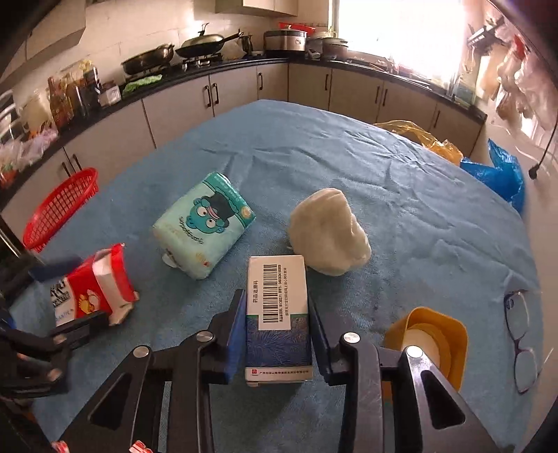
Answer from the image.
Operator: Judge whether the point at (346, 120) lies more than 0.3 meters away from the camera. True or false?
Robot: true
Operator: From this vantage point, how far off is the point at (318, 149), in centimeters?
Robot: 28.8
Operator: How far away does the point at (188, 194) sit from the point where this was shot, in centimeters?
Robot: 15.4
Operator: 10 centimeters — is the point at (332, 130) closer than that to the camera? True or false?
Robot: false
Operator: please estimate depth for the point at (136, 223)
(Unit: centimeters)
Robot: 19.6
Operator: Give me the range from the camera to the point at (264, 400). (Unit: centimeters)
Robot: 10.6
